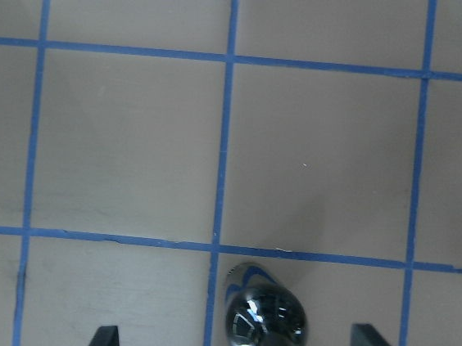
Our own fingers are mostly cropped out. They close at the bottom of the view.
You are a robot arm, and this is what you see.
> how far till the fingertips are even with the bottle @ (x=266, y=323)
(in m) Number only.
0.140
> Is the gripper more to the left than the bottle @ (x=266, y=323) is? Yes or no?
yes
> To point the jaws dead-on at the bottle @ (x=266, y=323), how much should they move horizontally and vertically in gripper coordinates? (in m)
right by 0.039 and down by 0.059
